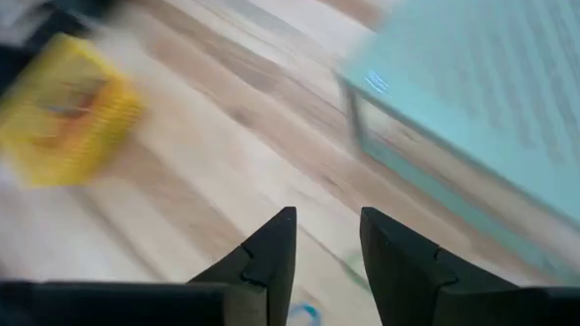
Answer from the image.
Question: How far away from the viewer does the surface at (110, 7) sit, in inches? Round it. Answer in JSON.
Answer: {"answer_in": 18}

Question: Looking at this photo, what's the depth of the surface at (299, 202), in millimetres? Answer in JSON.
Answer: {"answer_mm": 325}

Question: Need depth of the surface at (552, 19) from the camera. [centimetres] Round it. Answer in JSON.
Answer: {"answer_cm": 17}

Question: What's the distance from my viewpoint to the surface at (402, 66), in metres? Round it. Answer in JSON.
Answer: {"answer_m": 0.19}

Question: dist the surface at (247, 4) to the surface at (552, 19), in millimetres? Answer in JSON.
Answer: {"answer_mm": 328}

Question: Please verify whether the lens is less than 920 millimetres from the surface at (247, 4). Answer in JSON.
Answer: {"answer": true}

